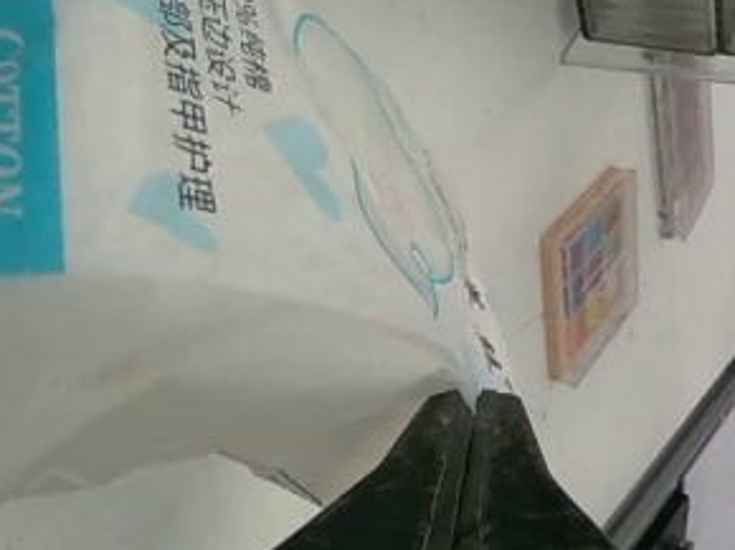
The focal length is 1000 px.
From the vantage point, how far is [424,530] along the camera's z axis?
3.55 inches

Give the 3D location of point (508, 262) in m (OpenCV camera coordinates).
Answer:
(0.052, -0.005, 0.363)

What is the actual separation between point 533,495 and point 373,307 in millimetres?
42

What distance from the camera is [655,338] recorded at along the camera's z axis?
0.53 metres

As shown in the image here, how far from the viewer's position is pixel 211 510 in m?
0.25

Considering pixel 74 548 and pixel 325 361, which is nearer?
pixel 325 361

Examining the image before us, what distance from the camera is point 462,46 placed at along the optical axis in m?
0.31

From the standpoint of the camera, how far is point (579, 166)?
401mm

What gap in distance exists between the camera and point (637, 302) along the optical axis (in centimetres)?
46.4

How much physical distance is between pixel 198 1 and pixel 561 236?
28.2cm

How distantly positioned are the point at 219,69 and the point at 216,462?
0.14m

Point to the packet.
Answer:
(105, 191)

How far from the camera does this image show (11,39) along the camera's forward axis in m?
0.11

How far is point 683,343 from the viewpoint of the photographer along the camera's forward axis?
1.906 feet

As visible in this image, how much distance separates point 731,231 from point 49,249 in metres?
0.59

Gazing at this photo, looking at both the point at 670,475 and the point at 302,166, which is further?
the point at 670,475

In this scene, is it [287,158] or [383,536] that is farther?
[287,158]

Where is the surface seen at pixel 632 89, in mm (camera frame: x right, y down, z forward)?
(117, -82, 431)
